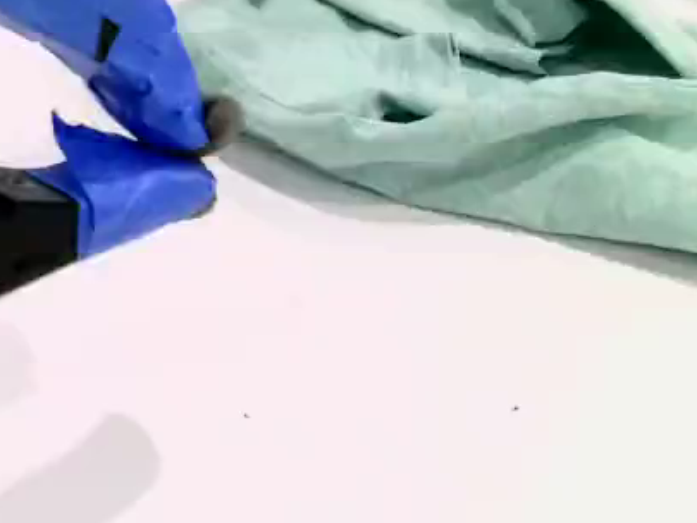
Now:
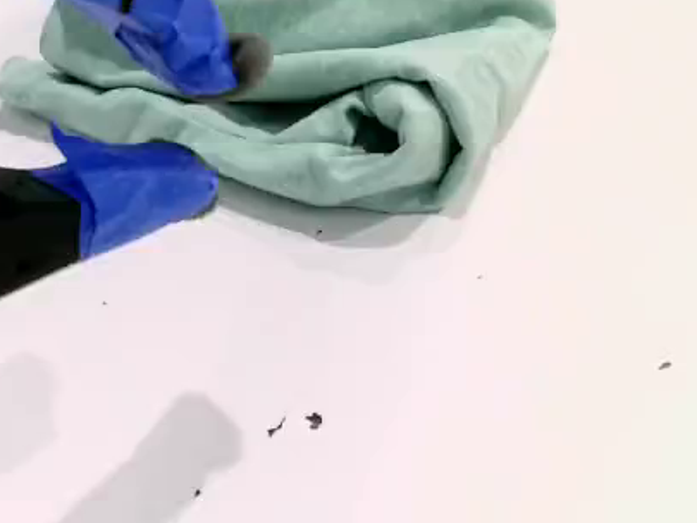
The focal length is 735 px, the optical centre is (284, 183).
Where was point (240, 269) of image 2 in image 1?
[408, 425]
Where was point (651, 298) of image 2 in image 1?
out of view
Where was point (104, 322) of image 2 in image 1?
[244, 443]
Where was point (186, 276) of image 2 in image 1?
[346, 413]
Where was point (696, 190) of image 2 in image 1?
out of view
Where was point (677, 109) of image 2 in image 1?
out of view
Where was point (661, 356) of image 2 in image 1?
out of view
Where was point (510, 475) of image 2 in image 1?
out of view
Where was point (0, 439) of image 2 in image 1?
out of view
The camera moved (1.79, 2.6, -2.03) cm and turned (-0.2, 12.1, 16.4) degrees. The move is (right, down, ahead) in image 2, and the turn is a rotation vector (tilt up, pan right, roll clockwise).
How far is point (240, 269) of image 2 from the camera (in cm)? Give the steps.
Match in image 1: (408, 425)
Lens distortion: too large to triangulate
Depth by eye: about 17.4 cm
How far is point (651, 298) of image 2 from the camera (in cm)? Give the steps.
Match in image 1: out of view, so can't triangulate
Depth by eye: about 15.6 cm
